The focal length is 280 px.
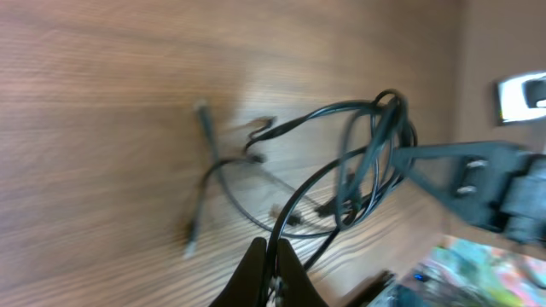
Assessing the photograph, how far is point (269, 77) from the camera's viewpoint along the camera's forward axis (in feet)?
1.026

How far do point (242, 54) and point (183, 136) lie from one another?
0.106 m

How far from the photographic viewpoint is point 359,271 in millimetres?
500

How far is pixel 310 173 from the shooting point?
37.8 cm

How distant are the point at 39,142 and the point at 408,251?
0.704 metres

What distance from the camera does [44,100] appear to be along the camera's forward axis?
0.185 meters

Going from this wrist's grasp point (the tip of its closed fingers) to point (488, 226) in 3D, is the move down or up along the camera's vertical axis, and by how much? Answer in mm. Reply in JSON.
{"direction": "down", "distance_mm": 19}

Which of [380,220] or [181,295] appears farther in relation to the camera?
[380,220]

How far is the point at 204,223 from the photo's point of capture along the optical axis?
27.7cm

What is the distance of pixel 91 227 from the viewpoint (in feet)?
0.692

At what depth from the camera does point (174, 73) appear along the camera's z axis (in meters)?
0.241

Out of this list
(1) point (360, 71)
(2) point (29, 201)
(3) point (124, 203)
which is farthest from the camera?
(1) point (360, 71)

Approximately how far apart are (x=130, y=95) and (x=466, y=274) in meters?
2.605

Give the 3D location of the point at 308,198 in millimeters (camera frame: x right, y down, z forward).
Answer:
(48, 61, 381)

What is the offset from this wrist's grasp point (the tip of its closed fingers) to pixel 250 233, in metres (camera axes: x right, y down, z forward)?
(-0.026, 0.057, 0.223)

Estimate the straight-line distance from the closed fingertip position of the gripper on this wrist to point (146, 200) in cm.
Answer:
17.8

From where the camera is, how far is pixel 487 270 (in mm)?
1987

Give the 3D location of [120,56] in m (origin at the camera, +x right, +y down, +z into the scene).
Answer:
(-0.118, -0.075, 0.212)

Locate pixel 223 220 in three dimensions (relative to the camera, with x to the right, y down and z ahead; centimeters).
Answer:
(-5.3, 7.0, 29.1)

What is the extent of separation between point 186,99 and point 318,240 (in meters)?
0.274

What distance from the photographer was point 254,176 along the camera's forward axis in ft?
1.028

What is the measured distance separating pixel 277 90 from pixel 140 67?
15.1cm

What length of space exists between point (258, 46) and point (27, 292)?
28.3 cm

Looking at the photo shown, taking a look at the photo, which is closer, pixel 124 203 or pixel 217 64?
pixel 124 203

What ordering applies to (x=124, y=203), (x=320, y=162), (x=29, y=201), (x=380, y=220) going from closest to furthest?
(x=29, y=201) < (x=124, y=203) < (x=320, y=162) < (x=380, y=220)

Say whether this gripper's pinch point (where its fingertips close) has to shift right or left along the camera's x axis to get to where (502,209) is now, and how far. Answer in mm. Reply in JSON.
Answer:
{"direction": "right", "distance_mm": 164}
